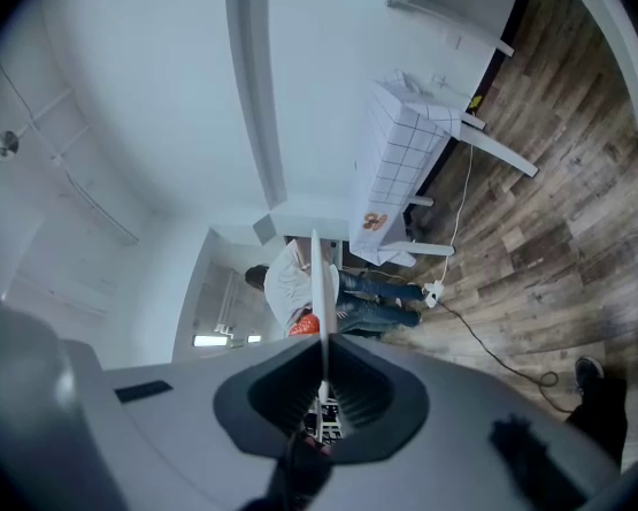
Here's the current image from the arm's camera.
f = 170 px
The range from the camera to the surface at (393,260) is 103.1 cm.
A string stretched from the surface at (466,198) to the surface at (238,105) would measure 150.1 cm.
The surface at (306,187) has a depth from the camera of 149.1 cm.
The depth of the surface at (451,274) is 101.5 cm.
